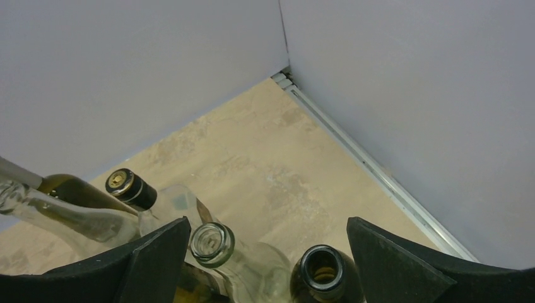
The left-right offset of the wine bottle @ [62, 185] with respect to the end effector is 28.6 centimetres to the left.
